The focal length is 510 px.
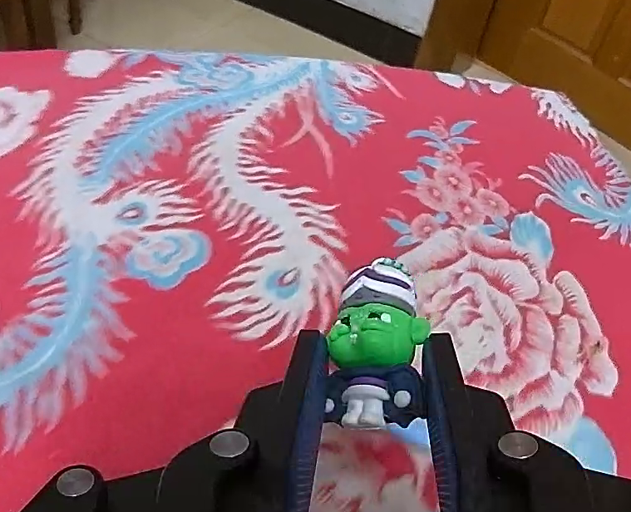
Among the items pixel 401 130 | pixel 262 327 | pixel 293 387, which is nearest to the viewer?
pixel 293 387

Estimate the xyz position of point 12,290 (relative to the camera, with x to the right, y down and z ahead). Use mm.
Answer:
(-138, 18, 203)

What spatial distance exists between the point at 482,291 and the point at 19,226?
0.230m

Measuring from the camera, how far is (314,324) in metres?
0.216

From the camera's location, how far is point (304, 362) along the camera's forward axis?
10.9cm

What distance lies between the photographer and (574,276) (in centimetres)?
25.1

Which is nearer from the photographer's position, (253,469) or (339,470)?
(253,469)

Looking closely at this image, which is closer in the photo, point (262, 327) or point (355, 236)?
point (262, 327)

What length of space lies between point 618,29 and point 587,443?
55.05 inches

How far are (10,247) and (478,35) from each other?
1454 mm

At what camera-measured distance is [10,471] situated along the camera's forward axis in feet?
0.512

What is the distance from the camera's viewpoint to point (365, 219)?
0.848 ft

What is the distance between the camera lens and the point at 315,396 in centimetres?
10.6

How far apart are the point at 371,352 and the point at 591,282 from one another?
18.9cm

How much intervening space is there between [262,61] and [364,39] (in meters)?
1.194

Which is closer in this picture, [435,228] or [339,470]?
[339,470]

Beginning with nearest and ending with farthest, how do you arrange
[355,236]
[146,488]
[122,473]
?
1. [146,488]
2. [122,473]
3. [355,236]

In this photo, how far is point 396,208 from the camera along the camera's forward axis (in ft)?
0.874

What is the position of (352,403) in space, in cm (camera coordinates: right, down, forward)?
(0.8, 3.5, 11.7)

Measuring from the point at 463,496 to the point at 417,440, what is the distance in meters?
0.124

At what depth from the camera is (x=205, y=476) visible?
7.5 centimetres

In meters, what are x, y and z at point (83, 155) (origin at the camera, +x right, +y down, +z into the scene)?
(-0.130, -0.053, 0.261)

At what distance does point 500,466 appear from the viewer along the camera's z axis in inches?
2.89
